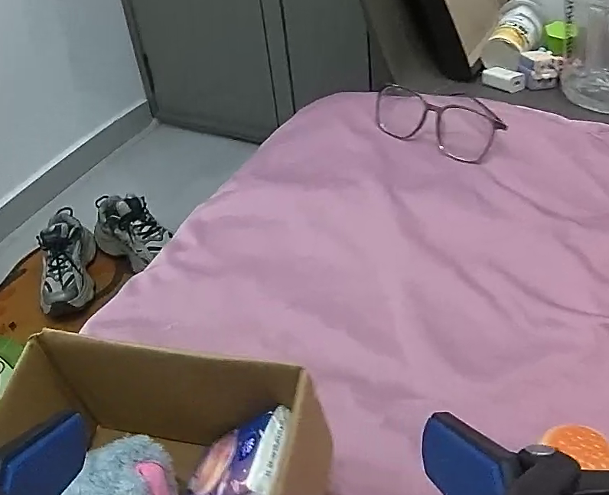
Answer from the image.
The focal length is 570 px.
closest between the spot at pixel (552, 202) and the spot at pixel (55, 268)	The spot at pixel (552, 202).
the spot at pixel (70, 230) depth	1082 millimetres.
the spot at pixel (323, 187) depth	502 millimetres.
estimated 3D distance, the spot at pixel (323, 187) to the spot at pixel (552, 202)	202 millimetres.
